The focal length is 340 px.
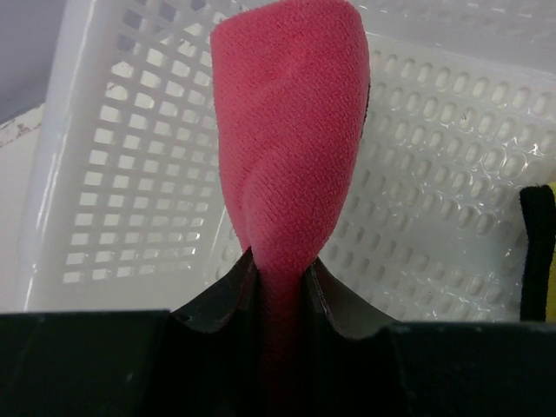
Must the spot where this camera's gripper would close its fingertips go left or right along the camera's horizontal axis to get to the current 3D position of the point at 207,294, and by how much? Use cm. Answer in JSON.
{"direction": "left", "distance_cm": 2.0}

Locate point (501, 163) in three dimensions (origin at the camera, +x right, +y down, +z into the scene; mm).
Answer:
(108, -25, 169)

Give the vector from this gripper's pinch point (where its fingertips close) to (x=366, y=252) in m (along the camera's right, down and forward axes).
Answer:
(0.048, 0.004, 0.048)

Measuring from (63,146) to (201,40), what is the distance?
84 mm

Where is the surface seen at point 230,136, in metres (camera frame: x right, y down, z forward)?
(-0.020, -0.028, 0.123)

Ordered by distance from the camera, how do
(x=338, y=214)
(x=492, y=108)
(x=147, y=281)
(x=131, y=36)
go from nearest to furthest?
(x=338, y=214), (x=131, y=36), (x=492, y=108), (x=147, y=281)

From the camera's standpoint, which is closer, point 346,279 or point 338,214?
point 338,214

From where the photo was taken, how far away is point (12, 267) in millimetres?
323

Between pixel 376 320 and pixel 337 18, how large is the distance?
0.328 ft

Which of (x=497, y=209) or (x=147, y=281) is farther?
(x=147, y=281)

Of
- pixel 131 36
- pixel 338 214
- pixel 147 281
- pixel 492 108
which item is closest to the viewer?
pixel 338 214

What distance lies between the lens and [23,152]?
1.005 feet

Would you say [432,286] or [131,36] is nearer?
[131,36]

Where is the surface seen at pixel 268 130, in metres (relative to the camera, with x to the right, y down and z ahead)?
(-0.005, -0.028, 0.116)

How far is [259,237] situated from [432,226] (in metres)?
0.11

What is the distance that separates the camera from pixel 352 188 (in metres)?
0.20

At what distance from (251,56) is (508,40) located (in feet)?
0.41

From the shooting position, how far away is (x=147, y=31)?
14.8 cm

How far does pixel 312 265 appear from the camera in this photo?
119 mm

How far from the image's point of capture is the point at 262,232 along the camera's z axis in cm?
11.5

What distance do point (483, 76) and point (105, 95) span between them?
0.18 metres

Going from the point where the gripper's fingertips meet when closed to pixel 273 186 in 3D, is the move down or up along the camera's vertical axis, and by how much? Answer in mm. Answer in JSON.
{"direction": "up", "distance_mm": 27}

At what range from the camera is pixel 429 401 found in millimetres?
31

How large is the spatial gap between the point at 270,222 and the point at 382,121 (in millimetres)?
110

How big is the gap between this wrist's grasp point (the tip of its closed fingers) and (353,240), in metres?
0.07

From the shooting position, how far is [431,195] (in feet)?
0.60

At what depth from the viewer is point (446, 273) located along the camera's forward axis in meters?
0.18
